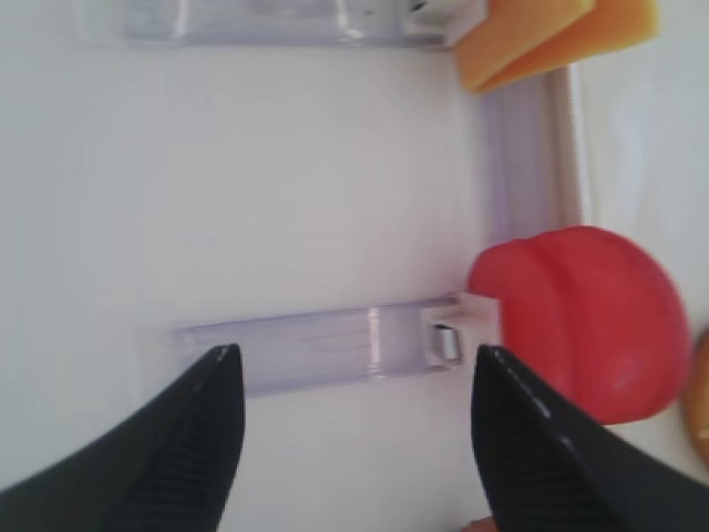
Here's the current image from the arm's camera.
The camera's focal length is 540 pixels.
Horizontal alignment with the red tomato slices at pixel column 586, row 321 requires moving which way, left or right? right
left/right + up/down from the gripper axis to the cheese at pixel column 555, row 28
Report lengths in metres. right by 0.065 metres, up by 0.070 metres
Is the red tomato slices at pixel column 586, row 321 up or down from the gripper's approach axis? down
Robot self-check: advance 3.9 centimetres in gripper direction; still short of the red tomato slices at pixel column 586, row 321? yes
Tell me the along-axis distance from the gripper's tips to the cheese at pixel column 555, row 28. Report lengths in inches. approx. 3.5 inches
